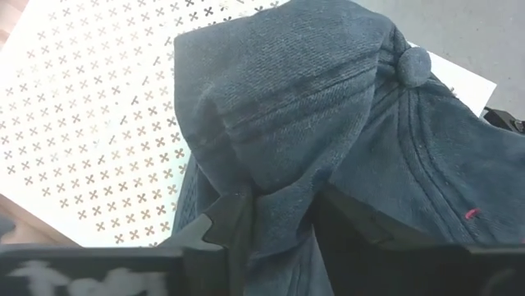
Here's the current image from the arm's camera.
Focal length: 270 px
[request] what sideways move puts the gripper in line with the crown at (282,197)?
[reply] 0.1 in left
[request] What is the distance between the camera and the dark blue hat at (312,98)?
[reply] 3.7 in
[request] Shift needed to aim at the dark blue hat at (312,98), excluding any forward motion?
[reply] 0.3 in right / 1.5 in up
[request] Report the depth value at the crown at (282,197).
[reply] 3.7 in
